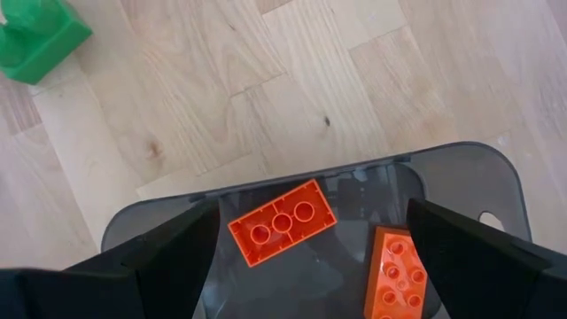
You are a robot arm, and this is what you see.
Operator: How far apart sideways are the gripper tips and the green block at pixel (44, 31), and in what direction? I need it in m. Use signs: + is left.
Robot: +0.172
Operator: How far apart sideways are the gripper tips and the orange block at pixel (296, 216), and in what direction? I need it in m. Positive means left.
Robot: +0.004
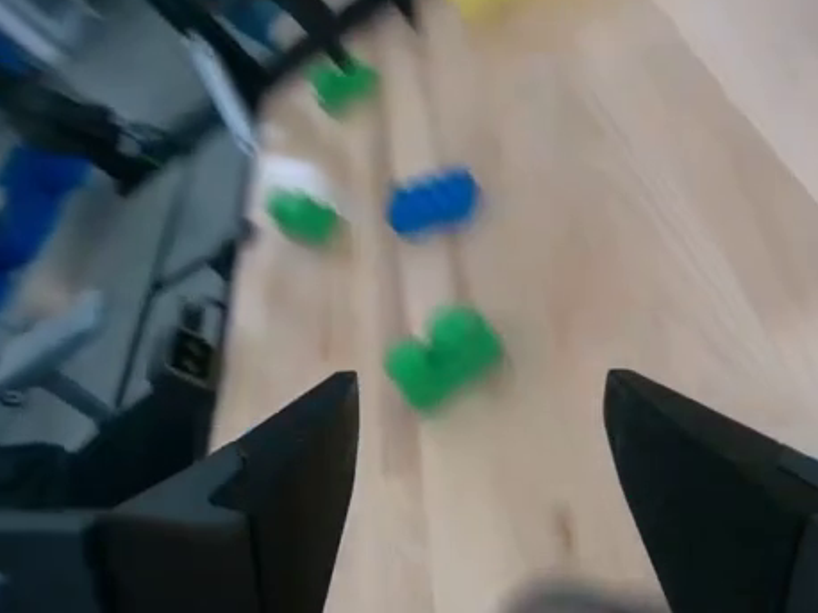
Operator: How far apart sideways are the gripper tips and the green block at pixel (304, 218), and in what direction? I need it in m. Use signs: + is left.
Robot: +0.109
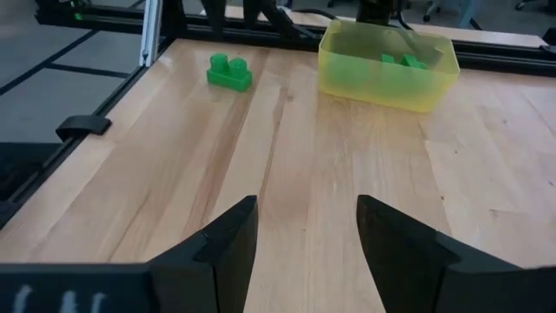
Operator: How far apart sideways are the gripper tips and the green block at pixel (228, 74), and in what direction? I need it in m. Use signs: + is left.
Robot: +0.085
